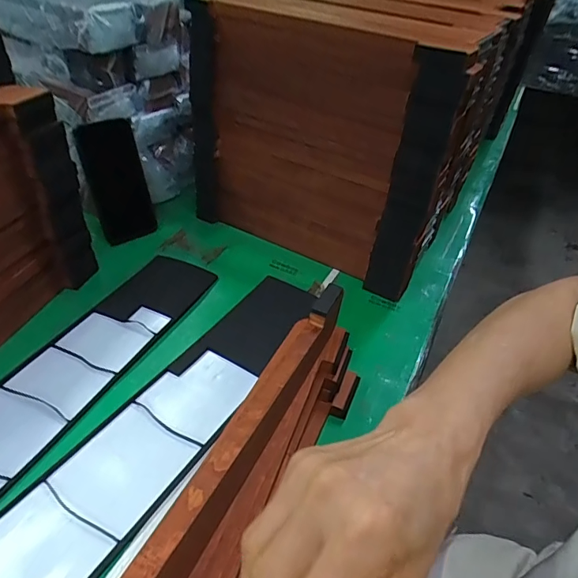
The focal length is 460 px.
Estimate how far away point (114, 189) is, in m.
0.645
